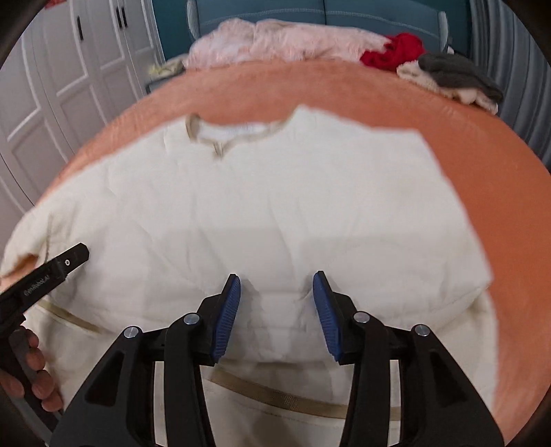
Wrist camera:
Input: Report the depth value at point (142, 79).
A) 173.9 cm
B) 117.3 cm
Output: B)
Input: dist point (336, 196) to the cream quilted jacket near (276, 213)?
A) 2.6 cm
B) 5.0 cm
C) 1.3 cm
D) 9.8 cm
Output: B)
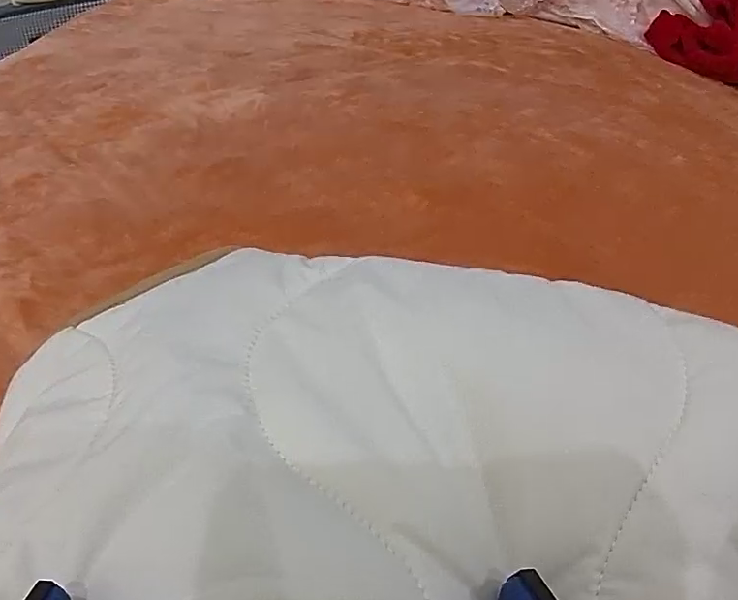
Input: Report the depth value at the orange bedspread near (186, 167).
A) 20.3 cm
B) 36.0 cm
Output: B)
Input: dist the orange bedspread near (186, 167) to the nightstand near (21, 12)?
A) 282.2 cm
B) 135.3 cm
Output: B)
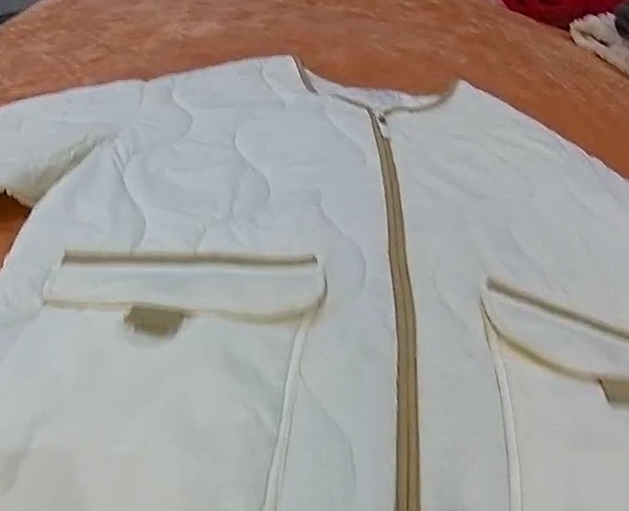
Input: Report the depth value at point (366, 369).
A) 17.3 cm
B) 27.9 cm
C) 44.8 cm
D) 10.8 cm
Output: B)
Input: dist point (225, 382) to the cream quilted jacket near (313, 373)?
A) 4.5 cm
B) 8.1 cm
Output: A)
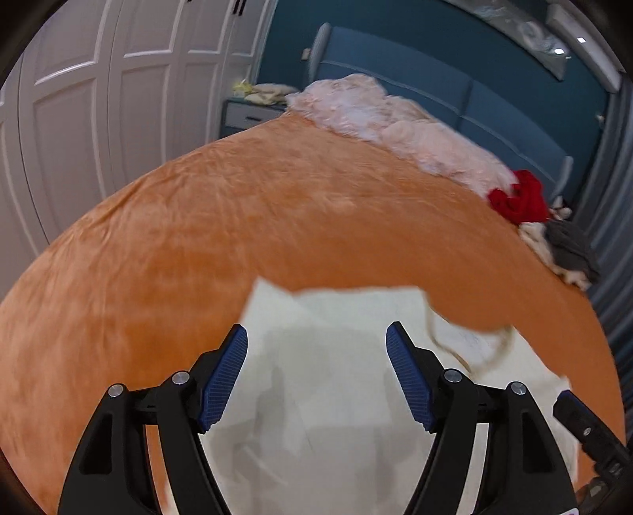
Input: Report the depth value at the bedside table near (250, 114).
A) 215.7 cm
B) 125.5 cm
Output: B)
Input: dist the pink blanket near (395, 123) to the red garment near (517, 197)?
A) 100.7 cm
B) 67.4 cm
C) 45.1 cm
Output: B)
